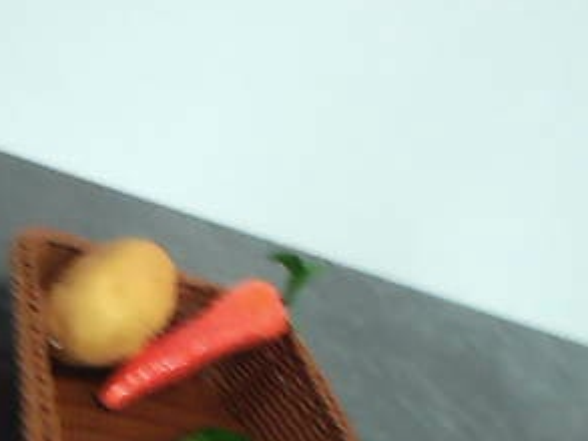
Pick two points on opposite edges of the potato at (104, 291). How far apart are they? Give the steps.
Real size ≈ 6.1 cm
Edge pixels: (84, 254), (137, 349)
Size in the image = √((137 − 84)² + (349 − 254)²) = 109 px
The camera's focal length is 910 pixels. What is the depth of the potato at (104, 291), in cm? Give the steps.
Depth = focal length × real size ÷ size in the image = 910 × 6.1 ÷ 109 = 50.9 cm
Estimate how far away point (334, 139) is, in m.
0.879
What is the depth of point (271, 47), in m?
0.810
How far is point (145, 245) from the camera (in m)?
0.520
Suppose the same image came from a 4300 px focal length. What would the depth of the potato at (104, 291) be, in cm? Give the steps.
Depth = focal length × real size ÷ size in the image = 4300 × 6.1 ÷ 109 = 240.6 cm
